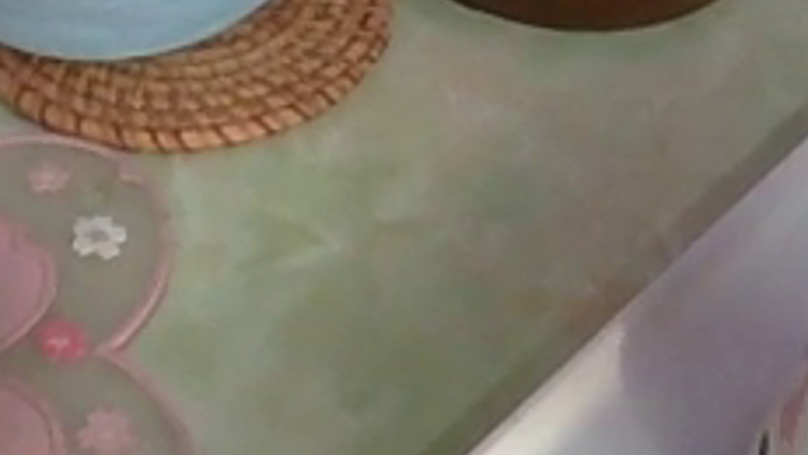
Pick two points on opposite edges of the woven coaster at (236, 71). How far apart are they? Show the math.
True size ≈ 9.4 cm
Opposite edges: (16, 112), (394, 10)
Size in the image = √((394 - 16)² + (112 - 10)²) = 392 px
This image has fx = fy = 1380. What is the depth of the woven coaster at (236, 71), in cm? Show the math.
Depth = focal length · true size / size in the image = 1380 · 9.4 / 392 = 33.1 cm
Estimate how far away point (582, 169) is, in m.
0.315
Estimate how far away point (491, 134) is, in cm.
31.9
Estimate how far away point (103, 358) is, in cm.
28.1
